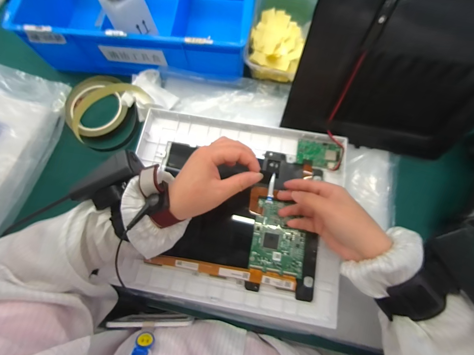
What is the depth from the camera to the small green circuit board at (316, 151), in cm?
33.8
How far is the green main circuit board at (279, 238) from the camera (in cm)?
30.5
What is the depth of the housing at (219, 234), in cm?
31.8
